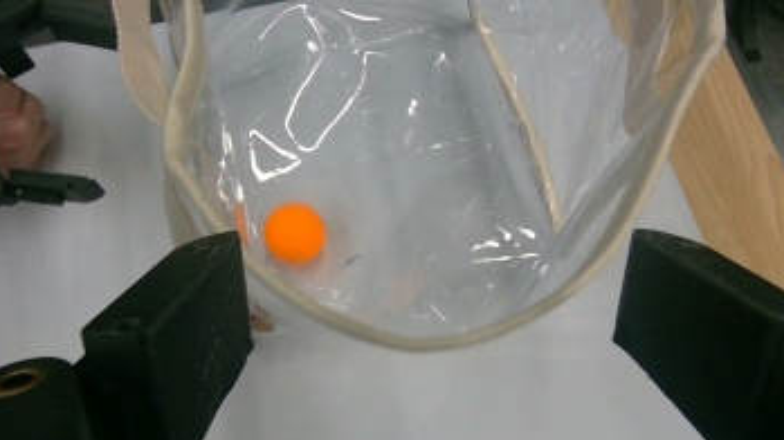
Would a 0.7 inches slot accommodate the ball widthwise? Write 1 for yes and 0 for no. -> 0
